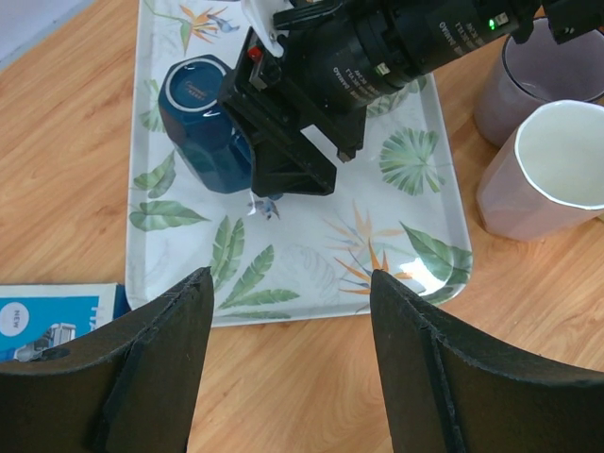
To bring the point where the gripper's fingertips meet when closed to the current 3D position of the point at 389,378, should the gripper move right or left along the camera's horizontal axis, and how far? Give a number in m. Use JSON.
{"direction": "right", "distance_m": 0.030}

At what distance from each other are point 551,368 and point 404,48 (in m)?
0.18

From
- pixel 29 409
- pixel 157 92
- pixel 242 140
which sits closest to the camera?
pixel 29 409

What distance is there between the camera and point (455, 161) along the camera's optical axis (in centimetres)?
40.0

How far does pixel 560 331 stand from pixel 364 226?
7.34 inches

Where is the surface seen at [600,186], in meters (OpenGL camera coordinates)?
(0.211, 0.028, -0.289)

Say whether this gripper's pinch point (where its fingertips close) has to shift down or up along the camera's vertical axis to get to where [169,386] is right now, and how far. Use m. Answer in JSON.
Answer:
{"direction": "down", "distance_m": 0.018}

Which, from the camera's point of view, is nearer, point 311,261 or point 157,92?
point 311,261

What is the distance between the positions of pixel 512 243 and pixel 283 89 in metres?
0.26

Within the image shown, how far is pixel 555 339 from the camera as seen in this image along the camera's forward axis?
1.128ft

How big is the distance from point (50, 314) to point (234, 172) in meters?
0.20

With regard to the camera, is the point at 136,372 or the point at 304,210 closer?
the point at 136,372

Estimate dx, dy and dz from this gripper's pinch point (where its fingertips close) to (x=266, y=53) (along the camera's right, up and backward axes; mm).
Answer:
(-15, 114, -74)

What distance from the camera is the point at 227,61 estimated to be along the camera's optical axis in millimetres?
444

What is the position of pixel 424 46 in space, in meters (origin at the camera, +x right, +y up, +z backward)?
(0.061, 0.089, -0.204)

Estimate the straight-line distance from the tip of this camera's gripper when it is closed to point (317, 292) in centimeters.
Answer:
21.9

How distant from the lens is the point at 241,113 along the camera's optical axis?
9.29 inches

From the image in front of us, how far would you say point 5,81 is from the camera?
1.522 feet

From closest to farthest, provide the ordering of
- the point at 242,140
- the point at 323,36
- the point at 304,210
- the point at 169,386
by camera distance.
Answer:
the point at 169,386 → the point at 323,36 → the point at 242,140 → the point at 304,210

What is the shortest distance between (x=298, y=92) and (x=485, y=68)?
29.4cm

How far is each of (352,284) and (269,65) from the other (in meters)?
0.21

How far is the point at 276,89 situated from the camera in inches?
9.01

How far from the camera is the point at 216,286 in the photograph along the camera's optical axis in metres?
0.37

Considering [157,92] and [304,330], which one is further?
[157,92]

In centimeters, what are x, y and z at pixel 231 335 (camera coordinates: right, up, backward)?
(-6.2, -9.7, -36.0)

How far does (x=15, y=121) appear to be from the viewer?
0.45 m

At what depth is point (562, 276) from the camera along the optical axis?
0.36 m
